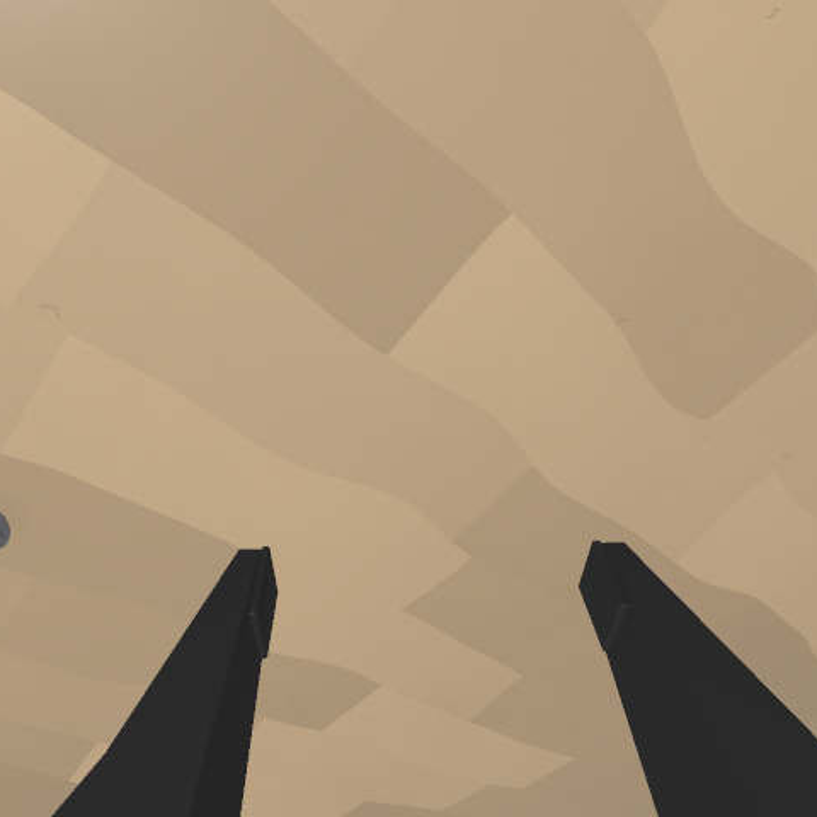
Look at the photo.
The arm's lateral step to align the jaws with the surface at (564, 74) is 27 mm to the right.
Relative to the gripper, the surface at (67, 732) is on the left.
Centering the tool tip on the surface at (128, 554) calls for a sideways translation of 84 mm to the left.
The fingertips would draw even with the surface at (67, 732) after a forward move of 32 mm.
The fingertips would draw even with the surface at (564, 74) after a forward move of 54 mm.
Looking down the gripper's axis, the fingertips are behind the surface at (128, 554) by 39 mm.
